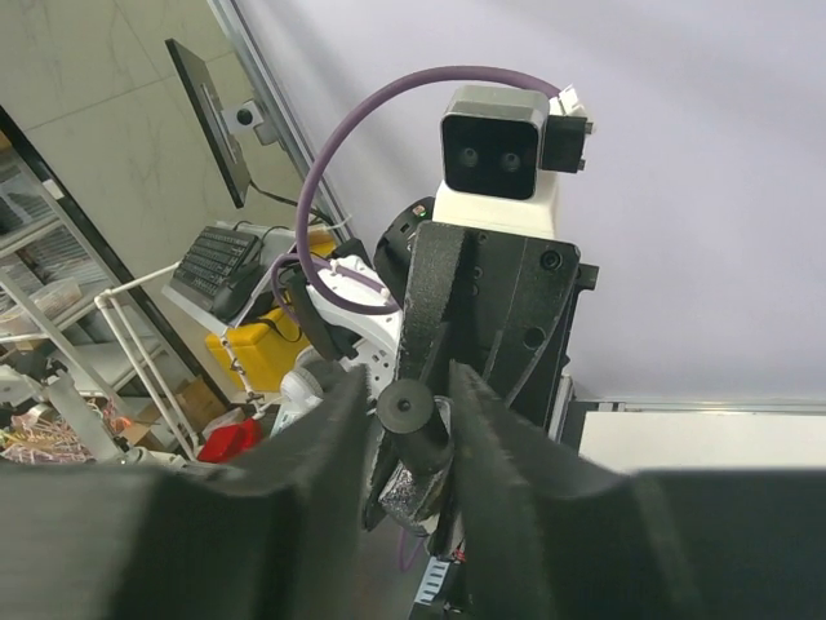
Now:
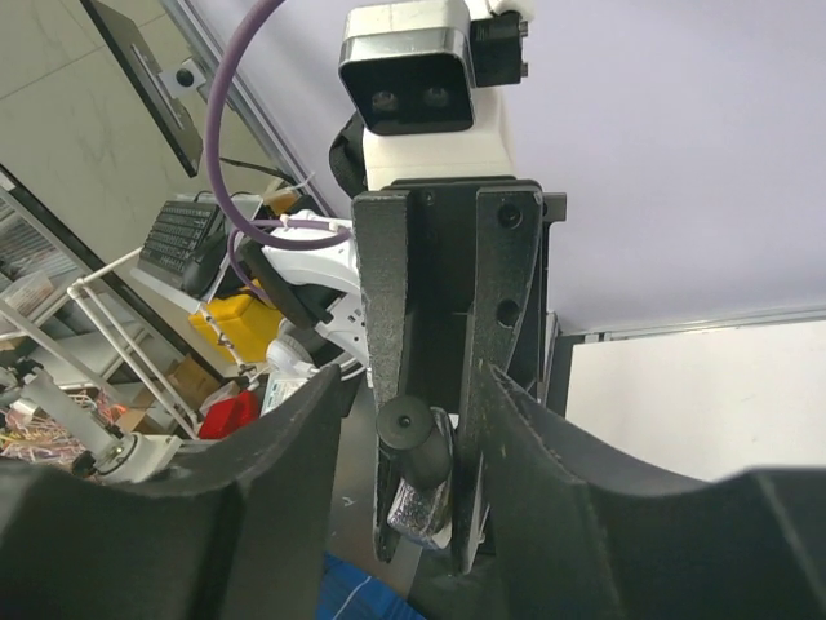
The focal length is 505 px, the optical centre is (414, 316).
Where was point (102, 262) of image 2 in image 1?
[131, 276]
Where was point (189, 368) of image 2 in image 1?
[198, 389]
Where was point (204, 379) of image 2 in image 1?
[211, 402]
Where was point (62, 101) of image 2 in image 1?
[120, 123]
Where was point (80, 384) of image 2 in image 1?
[90, 392]
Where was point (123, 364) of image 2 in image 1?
[134, 378]
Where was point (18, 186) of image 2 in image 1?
[66, 196]
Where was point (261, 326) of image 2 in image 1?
[275, 356]
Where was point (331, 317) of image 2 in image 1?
[356, 353]
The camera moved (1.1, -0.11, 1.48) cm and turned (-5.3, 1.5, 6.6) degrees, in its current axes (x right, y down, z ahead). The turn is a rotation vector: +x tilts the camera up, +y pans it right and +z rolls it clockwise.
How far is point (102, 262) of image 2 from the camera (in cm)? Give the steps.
Match in image 1: (131, 276)
Lens distortion: small
With the camera's turn undone = (131, 276) rotated by (5.3, -1.5, -6.6) degrees = (105, 262)
Parallax in x = 105 - 102 = 3 px, too small to triangulate
Estimated depth ≈ 247.2 cm
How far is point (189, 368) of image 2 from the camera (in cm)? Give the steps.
Match in image 1: (198, 389)
Lens distortion: small
With the camera's turn undone = (198, 389) rotated by (5.3, -1.5, -6.6) degrees = (192, 367)
Parallax in x = 192 - 189 = 3 px, too small to triangulate
Estimated depth ≈ 266.9 cm
